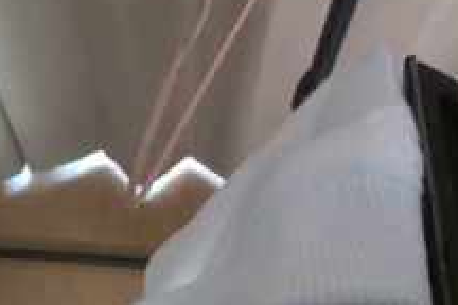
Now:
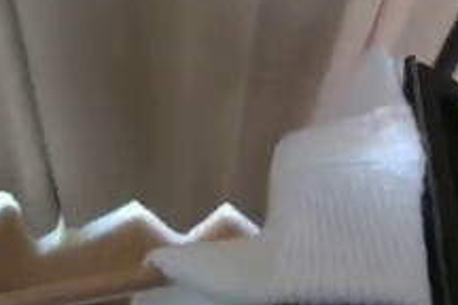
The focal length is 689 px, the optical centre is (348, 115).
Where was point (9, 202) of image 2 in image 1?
out of view
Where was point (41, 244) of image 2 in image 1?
[9, 185]
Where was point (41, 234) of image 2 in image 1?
[8, 175]
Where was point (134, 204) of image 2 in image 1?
[98, 154]
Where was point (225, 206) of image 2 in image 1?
[189, 159]
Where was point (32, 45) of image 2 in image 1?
out of view
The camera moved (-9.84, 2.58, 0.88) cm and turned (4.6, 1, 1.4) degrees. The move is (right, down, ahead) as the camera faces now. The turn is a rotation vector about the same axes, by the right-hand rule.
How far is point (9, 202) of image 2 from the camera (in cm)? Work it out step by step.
Same point in image 1: out of view, so can't triangulate
Depth by eye ~ 120.0 cm
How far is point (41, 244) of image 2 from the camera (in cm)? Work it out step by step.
Same point in image 1: (9, 185)
Lens distortion: small
With the camera's turn undone = (9, 185) rotated by (-4.6, -1, -1.4) degrees = (-8, 251)
Parallax in x = -8 - 41 = -49 px
Pixels from centre = -8 - 348 = -356 px
Depth = (focal length * move right - pixels from centre * move ahead) / parallax = (689 * (-9.84) - (-356) * 0.88) / (-49) = (-6779.76 - (-313.28)) / (-49) = -6466.48 / (-49) = 132.0 cm
